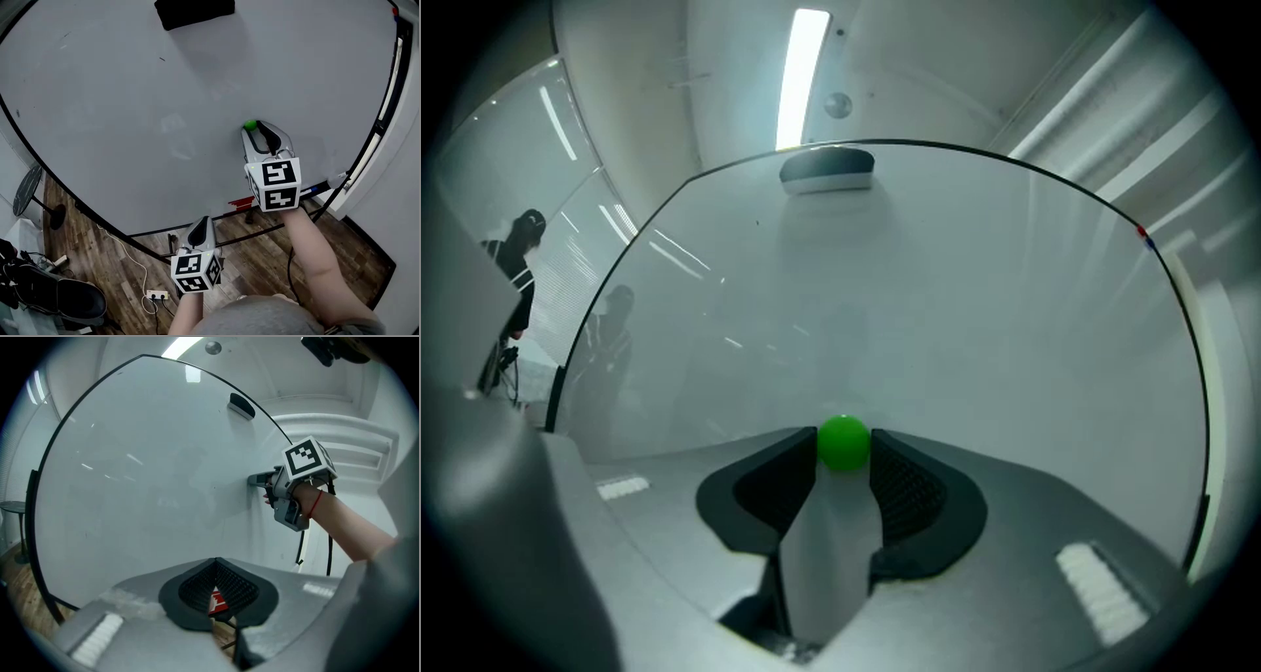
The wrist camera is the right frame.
Prompt: Is the magnet near (843,444) nearer to the point the photo was taken from than the spot at pixel (971,283)? Reply YES or NO.
Response: YES.

Prompt: Looking at this photo, what's the depth of the spot at pixel (708,218) (metres)?
Response: ~0.248 m.

Prompt: If you measured straight from the magnet near (843,444) to the spot at pixel (701,226) with a ruler, what would you get (metres)?
Response: ~0.341 m.

Prompt: From the camera's point of view, how much farther is the spot at pixel (930,245) than the spot at pixel (806,372) (metres)?
Response: ~0.029 m.

Prompt: is the camera less than 0.12 m away from the spot at pixel (911,194)
Reply YES or NO.
Response: NO.

Prompt: What's the depth of the spot at pixel (895,263) in this frame (metres)?
Response: ~0.155 m.

Prompt: What's the distance from my viewpoint to the spot at pixel (701,226) (metres)?
Response: ~0.242 m.

